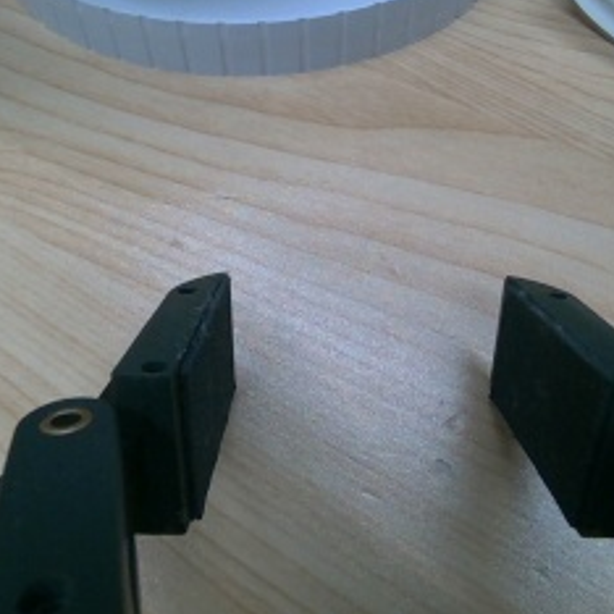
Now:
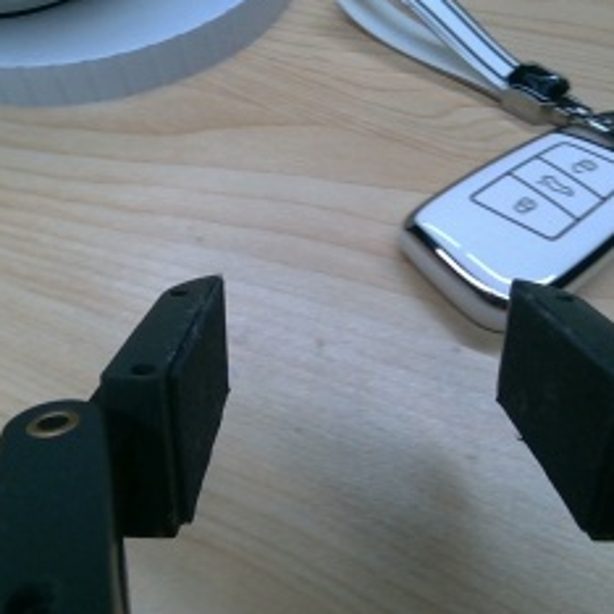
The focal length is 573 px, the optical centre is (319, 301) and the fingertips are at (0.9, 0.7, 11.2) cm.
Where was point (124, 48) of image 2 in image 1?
[310, 13]
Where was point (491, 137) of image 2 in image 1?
out of view
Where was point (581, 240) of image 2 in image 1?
out of view
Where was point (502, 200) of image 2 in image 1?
out of view
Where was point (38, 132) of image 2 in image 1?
[188, 105]
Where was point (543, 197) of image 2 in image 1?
out of view
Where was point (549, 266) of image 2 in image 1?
out of view
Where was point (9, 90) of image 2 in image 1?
[158, 49]
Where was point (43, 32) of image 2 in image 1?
out of view
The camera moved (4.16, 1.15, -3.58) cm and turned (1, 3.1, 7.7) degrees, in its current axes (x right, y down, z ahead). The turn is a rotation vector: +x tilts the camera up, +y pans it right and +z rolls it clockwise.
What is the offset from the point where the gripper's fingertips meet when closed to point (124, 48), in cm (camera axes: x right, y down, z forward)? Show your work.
In image 1: (310, 13)
Lens distortion: small
Without the rotation = (310, 13) rotated by (-1, -3.1, -7.7) degrees = (242, 30)
Shift in x = 242 − 124 = 118 px
Pixels from centre = 242 − 319 = -77 px
Depth = (focal length × move right − pixels from centre × move ahead) / shift = (573 × 4.16 − (-77) × (-3.58)) / 118 = (2383.68 − 275.66) / 118 = 2108.02 / 118 = 17.9 cm
Right of the camera = (x − centre x) × depth / focal length = (124 − 319) × 17.9 / 573 = -6.1 cm
Down from the camera = (y − centre y) × depth / focal length = (48 − 301) × 17.9 / 573 = -7.9 cm
From the fingertips = (right, down, depth) − fingertips = (-6.1, -7.9, 17.9) − (0.9, 0.7, 11.2) = (-7.0, -8.6, 6.7) cm
Between the fingers? no
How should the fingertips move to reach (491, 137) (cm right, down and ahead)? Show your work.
In image 1: out of view, so can't triangulate
Depth by eye ≈ 17.6 cm
Right of the camera = (x − centre x) × depth / focal length = (491 − 319) × 17.6 / 573 = 5.3 cm
Down from the camera = (y − centre y) × depth / focal length = (137 − 301) × 17.6 / 573 = -5.0 cm
From the fingertips = (right, down, depth) − fingertips = (5.3, -5.0, 17.6) − (0.9, 0.7, 11.2) = (4.4, -5.7, 6.4) cm
Between the fingers? no
